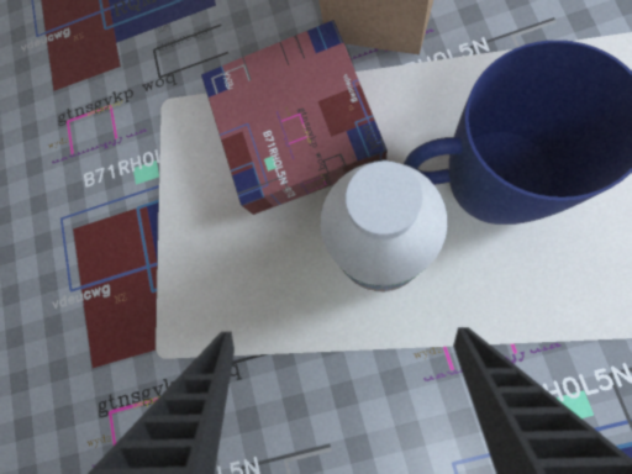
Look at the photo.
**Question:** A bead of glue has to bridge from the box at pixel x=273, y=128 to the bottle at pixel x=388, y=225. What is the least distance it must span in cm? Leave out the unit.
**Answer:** 3.0

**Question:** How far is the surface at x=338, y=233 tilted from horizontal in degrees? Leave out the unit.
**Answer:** 57

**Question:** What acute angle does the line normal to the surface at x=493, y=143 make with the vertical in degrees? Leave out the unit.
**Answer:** 0

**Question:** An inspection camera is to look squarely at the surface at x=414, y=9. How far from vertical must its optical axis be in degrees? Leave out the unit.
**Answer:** 90

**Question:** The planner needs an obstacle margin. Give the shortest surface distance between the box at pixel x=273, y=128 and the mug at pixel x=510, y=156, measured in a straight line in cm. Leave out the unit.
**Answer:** 2.2

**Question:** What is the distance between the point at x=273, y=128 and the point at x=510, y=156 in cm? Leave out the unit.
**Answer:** 17.7

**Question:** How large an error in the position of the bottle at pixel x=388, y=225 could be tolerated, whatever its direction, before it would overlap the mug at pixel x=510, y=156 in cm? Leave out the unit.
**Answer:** 1.3

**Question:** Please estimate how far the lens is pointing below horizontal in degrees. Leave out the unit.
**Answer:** 76

